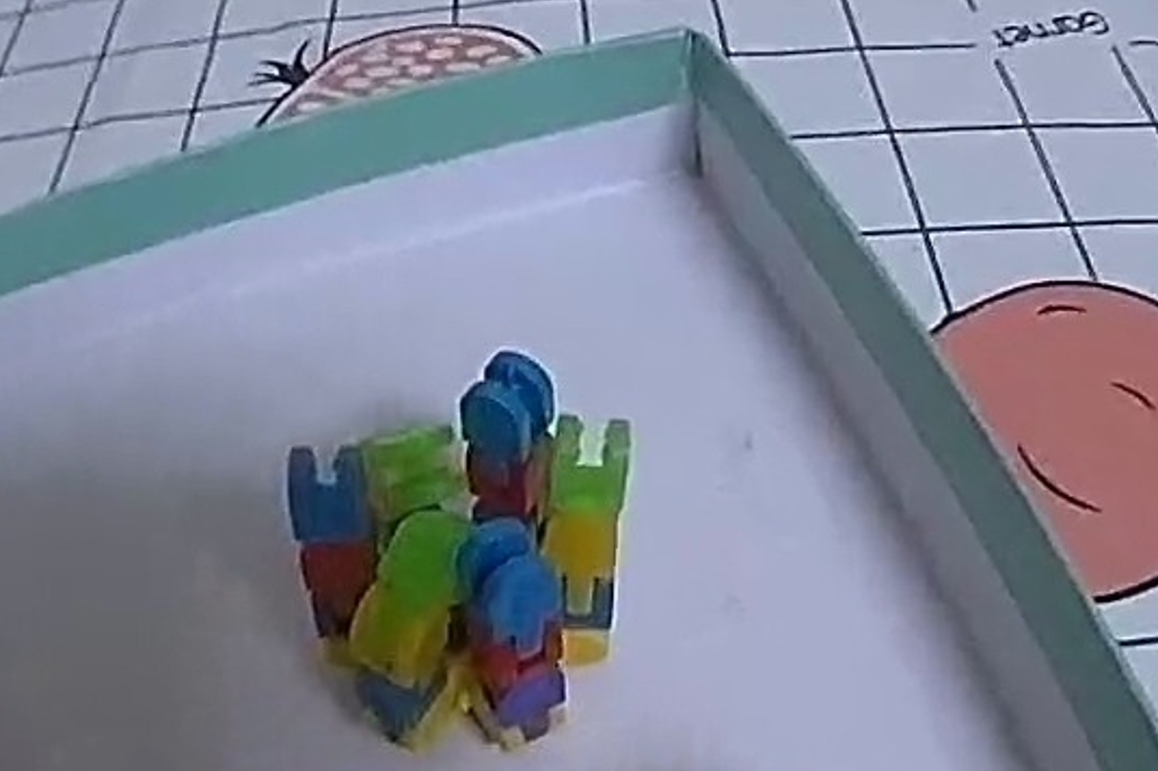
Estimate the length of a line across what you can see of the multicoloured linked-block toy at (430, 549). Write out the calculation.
Actual size ≈ 3.9 cm
Endpoints: (299, 549), (616, 549)
Apparent size = 616 − 299 = 317 px
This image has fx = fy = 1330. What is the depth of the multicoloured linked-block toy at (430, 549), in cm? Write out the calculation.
Depth = focal length × actual size / apparent size = 1330 × 3.9 / 317 = 16.4 cm
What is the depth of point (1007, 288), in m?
0.215
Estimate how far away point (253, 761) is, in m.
0.183
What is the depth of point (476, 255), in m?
0.234
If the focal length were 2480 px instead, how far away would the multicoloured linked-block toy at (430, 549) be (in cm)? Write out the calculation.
Depth = focal length × actual size / apparent size = 2480 × 3.9 / 317 = 30.5 cm
